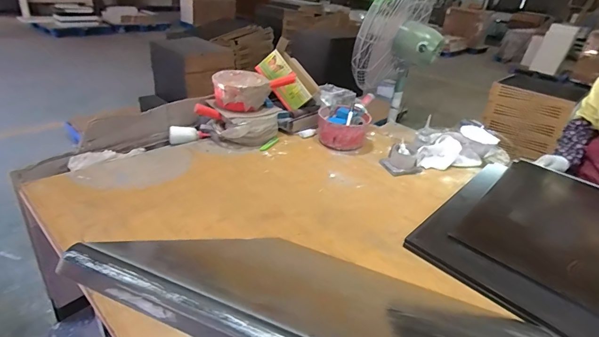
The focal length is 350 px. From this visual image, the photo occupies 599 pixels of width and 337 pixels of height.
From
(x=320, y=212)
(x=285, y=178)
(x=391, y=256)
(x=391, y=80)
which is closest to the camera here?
(x=391, y=256)

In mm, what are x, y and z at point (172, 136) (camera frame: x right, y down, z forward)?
(-452, -115, 1249)

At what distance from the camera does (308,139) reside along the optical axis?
1.356 meters

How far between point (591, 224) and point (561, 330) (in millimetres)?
771

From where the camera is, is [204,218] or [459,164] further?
[459,164]

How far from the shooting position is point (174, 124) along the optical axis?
1.246 meters

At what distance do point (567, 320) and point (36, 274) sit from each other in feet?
5.901

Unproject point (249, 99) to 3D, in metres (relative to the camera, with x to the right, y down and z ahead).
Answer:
(-0.182, -0.252, 1.271)

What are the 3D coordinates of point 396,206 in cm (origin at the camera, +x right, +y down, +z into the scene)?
(28.6, 11.1, 103.1)

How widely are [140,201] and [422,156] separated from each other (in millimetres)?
932

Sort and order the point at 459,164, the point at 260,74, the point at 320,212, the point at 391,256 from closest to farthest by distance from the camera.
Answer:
the point at 391,256
the point at 320,212
the point at 459,164
the point at 260,74

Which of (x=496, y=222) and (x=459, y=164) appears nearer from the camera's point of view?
(x=496, y=222)

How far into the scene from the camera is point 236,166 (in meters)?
1.111

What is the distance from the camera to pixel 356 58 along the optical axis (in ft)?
4.738

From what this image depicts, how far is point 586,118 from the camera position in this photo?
128.8 cm

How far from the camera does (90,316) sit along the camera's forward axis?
1422mm

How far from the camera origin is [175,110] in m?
1.254

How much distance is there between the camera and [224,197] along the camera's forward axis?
0.958 metres

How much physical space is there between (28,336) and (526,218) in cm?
176.8

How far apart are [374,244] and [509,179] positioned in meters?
0.528

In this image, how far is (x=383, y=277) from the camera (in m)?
0.720

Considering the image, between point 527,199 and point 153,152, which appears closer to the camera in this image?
point 527,199

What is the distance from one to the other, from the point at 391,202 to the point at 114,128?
0.885m
